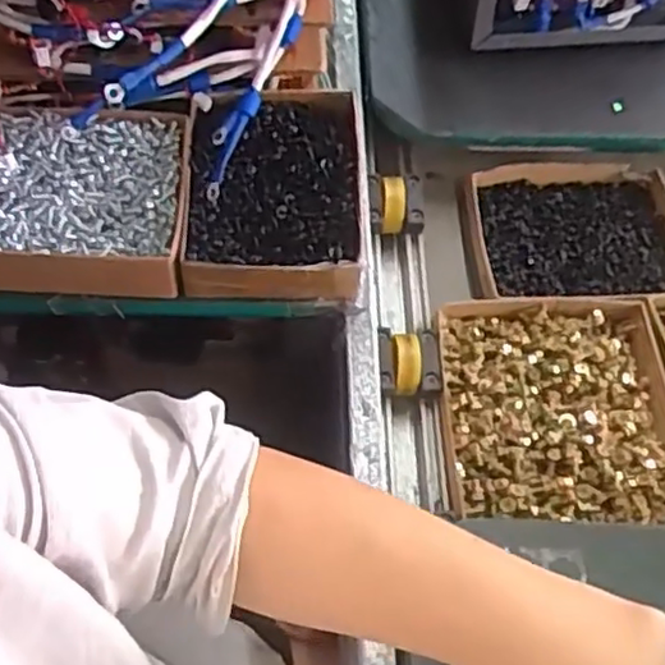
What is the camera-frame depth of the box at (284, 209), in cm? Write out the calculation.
Opposite edges: (280, 91), (281, 301)
True span parallel to the image plane ≈ 16.3 cm
Apparent span = √((281 - 280)² + (301 - 91)²) = 210 px
Focal length ≈ 790 px
Depth = focal length · true span / apparent span = 790 · 16.3 / 210 = 61.3 cm
